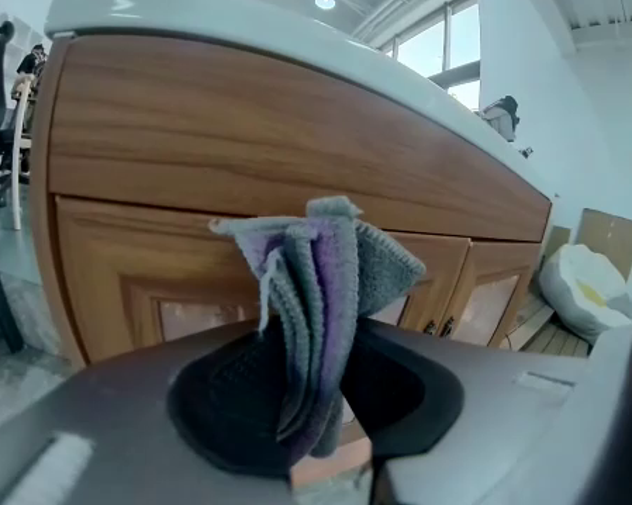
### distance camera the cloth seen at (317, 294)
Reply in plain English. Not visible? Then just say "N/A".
Roughly 0.084 m from the viewpoint.

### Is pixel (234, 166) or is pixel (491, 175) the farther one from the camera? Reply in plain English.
Pixel (491, 175) is deeper.

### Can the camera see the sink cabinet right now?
Yes

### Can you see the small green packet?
No

